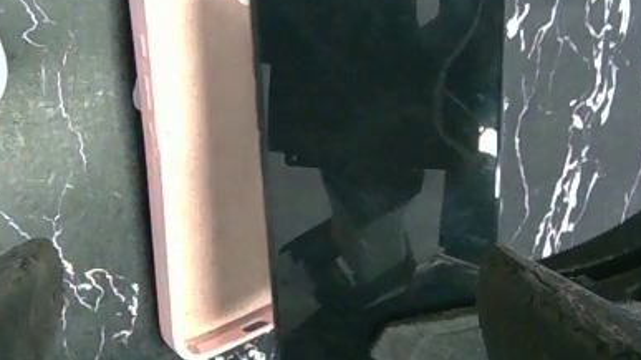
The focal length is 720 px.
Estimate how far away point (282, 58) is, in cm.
20.0
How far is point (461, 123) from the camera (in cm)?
20.4
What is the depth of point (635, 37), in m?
0.433
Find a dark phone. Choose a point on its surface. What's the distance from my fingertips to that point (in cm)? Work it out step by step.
Where the fingertips would meet: pixel (267, 255), depth ≈ 14.9 cm
Dark phone: pixel (376, 9), depth ≈ 19.3 cm
Forward = object depth - fingertip depth = 19.3 - 14.9 = 4.4 cm
Right of the fingertips ≈ 2.9 cm
Down from the fingertips ≈ -6.1 cm
Distance = √(forward² + right² + down²) = √(4.4² + 2.9² + (-6.1)²) = 8.1 cm
